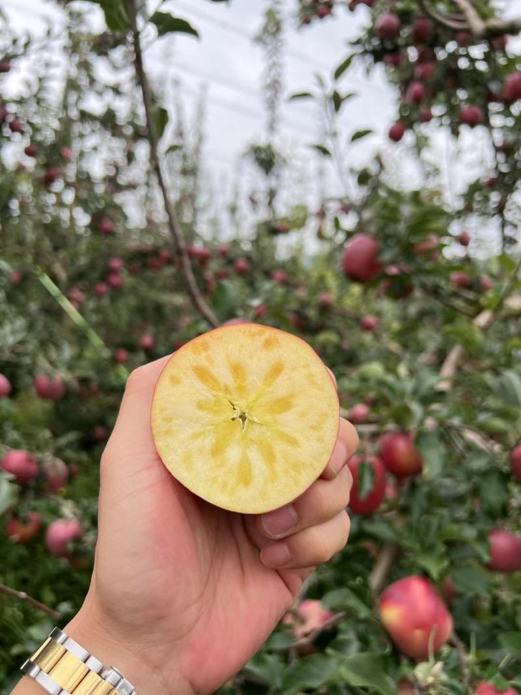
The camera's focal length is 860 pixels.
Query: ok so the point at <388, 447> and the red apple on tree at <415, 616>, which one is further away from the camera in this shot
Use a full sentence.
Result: Depth comparison of the point at <388, 447> and the red apple on tree at <415, 616>: the farther is the point at <388, 447>.
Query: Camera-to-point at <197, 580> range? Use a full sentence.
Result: The point at <197, 580> is at a depth of 67.2 cm.
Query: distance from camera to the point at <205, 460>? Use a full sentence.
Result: The camera is separated from the point at <205, 460> by 63.9 cm.
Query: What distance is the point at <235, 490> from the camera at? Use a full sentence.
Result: The point at <235, 490> lies at roughly 63.5 cm from the camera.
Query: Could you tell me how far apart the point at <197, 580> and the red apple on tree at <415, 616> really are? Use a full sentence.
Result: The 3D distance between the point at <197, 580> and the red apple on tree at <415, 616> comes to 22.5 cm.
